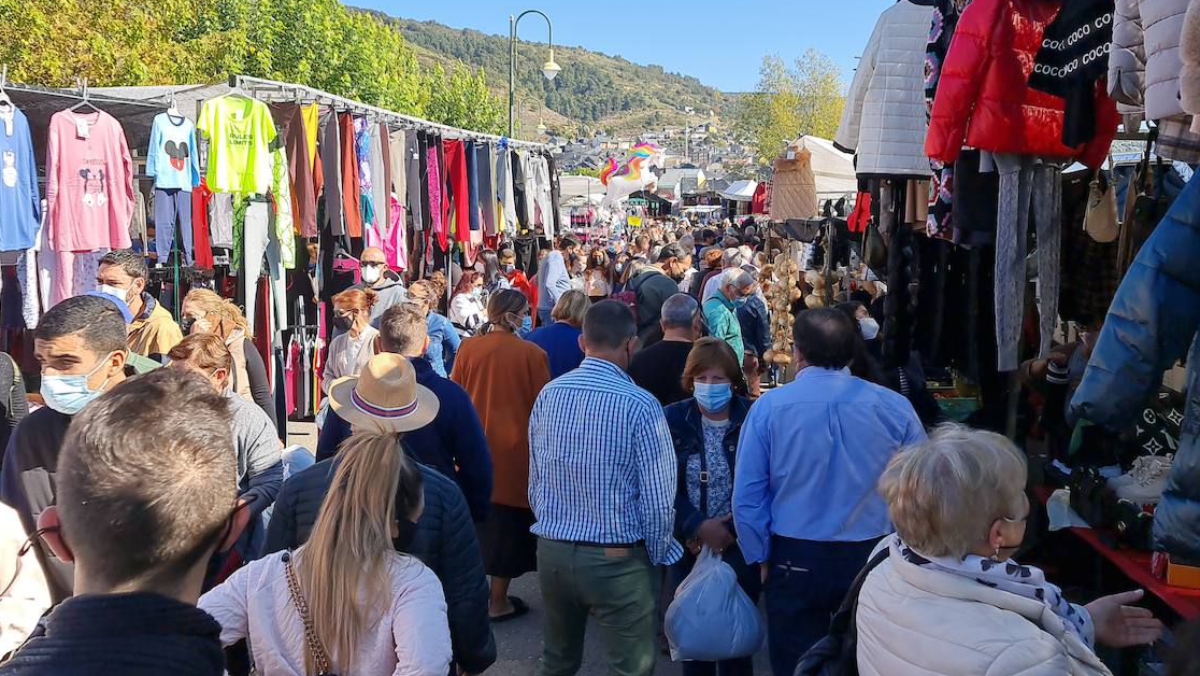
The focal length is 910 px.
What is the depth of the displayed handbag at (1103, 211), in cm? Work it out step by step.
Edge pixels: (1101, 171), (1101, 243)
Actual size ≈ 30.8 cm
Size in the image = 243 − 171 = 72 px
Depth = focal length × actual size ÷ size in the image = 910 × 30.8 ÷ 72 = 389.3 cm
